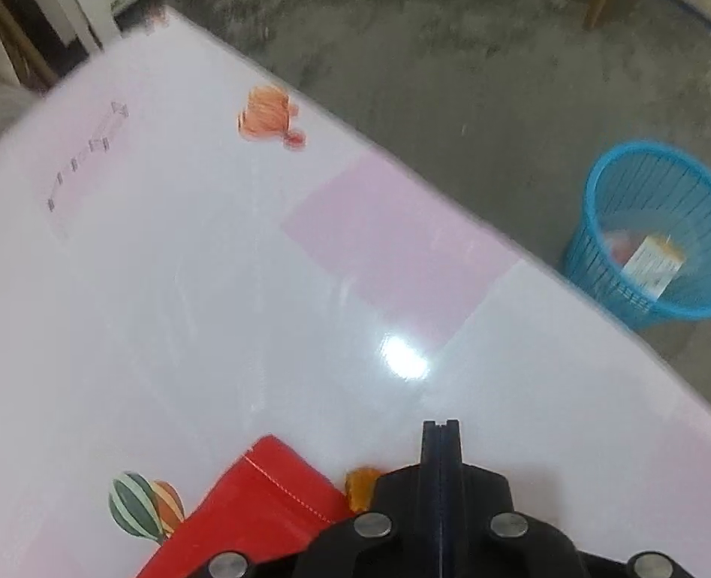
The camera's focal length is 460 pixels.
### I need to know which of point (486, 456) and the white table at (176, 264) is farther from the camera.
the white table at (176, 264)

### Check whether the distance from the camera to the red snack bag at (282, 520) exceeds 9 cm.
yep

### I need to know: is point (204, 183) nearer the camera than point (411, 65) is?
yep

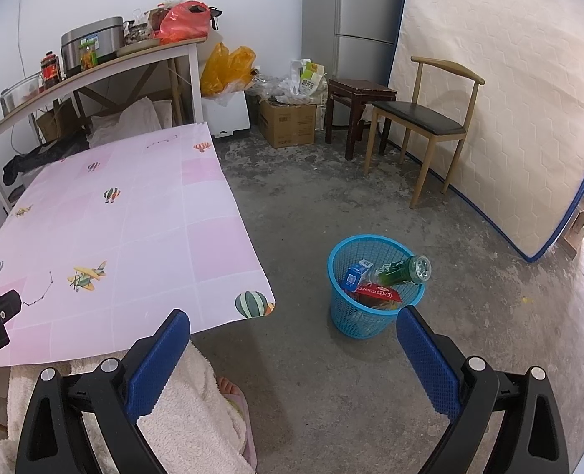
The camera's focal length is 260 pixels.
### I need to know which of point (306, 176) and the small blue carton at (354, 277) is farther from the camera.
point (306, 176)

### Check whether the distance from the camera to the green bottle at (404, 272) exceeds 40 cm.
yep

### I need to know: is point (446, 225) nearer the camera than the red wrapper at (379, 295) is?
nope

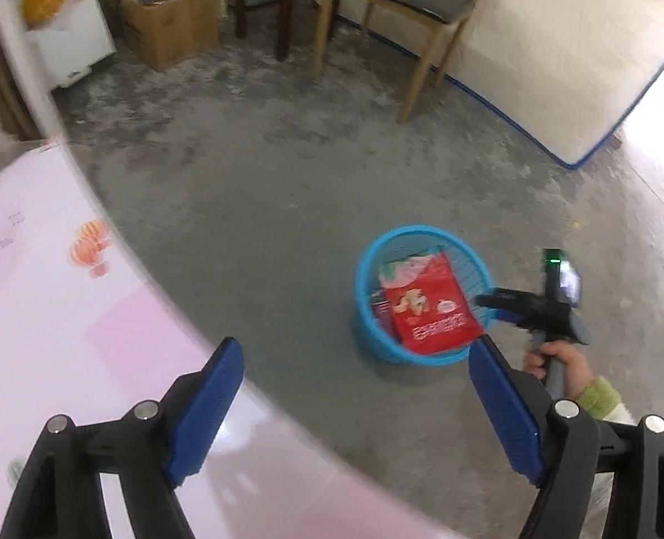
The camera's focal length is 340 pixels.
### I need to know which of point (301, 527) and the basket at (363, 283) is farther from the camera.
the basket at (363, 283)

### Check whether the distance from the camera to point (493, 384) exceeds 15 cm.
nope

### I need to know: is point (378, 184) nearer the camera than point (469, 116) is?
yep

